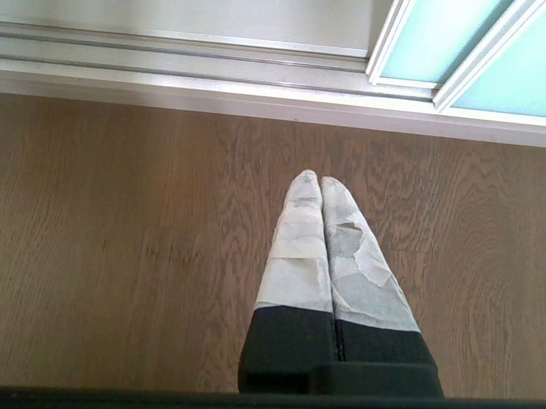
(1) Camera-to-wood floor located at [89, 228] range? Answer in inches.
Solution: 24.5 inches.
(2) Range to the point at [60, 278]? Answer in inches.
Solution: Close to 23.9 inches.
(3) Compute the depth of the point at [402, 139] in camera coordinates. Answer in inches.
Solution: That's 25.4 inches.
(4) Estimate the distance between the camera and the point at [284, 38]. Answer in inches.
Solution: 24.0 inches, roughly.
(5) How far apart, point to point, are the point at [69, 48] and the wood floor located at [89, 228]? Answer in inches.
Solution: That's roughly 11.8 inches.
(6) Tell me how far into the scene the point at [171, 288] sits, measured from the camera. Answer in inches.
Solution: 23.7 inches.
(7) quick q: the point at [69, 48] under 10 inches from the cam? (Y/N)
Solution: N.
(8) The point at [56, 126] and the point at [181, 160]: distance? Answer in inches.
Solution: roughly 9.1 inches
